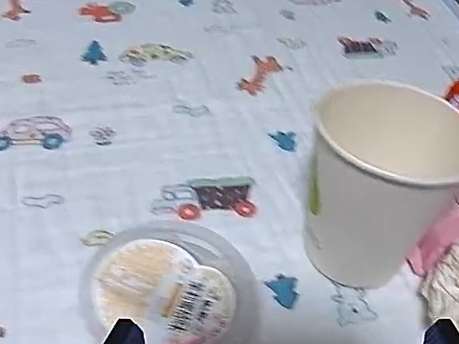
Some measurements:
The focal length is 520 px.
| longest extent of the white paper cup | 9.5 cm |
